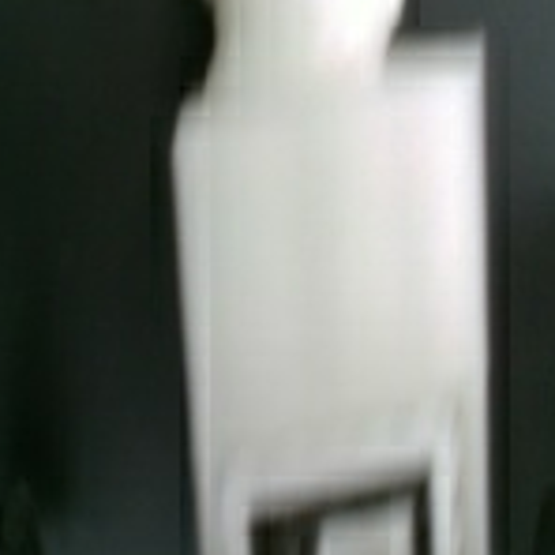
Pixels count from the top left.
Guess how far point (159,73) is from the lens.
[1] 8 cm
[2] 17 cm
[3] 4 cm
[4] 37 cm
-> 1
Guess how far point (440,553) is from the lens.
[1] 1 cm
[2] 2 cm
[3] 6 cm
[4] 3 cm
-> 3
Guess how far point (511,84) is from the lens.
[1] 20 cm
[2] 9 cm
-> 2
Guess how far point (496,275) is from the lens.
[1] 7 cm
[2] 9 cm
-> 2
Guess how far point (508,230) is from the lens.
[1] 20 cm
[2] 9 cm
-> 2
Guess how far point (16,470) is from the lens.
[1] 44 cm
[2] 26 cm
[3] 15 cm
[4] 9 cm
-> 4
